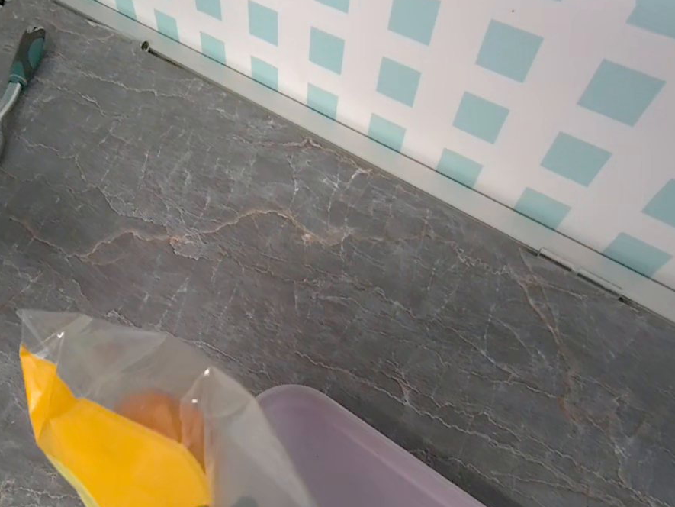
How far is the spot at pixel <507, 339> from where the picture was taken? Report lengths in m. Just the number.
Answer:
0.346
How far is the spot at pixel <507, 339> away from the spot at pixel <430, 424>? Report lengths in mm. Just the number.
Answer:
71
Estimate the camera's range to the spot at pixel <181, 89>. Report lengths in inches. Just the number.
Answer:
16.8
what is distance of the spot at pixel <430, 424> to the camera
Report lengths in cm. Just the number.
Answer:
31.6
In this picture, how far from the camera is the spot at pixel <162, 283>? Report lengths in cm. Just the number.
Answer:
34.2
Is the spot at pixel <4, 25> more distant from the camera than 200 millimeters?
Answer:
yes
